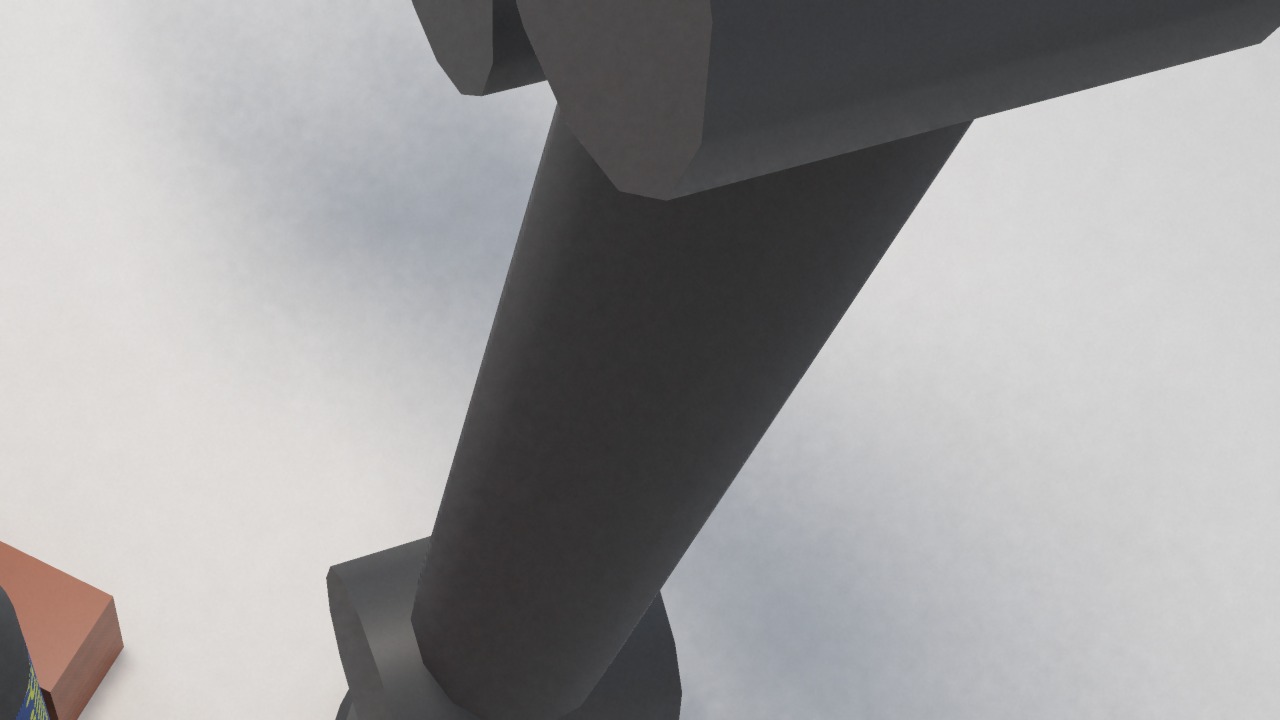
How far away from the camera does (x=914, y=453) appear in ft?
2.738

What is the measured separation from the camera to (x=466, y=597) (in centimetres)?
51.6

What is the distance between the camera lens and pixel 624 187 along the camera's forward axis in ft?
0.871

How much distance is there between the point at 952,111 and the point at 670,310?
8.8 centimetres

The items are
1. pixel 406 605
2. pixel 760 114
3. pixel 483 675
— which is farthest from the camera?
pixel 406 605

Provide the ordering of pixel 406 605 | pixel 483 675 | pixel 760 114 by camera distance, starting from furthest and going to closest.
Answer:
1. pixel 406 605
2. pixel 483 675
3. pixel 760 114

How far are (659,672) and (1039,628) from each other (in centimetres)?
23.9

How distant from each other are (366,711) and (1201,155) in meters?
0.479

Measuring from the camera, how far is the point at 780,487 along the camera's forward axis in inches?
32.26

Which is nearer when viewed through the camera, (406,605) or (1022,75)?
(1022,75)

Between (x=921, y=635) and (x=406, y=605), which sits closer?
(x=406, y=605)

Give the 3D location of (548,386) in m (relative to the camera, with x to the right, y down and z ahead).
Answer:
(-0.017, 0.005, 0.387)

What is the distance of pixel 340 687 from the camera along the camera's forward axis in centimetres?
75.7

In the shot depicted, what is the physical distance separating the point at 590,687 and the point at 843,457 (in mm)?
267

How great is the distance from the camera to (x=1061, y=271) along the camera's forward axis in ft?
2.910

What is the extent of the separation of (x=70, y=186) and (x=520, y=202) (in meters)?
0.179

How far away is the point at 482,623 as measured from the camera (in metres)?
0.520

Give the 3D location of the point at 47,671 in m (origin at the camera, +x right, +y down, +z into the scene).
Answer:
(-0.195, 0.102, 0.700)

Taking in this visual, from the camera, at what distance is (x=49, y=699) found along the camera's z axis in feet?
2.308

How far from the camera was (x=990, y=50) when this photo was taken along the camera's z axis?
244mm

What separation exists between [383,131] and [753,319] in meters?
0.564

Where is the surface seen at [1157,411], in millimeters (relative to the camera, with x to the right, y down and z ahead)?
(209, 21, 859)
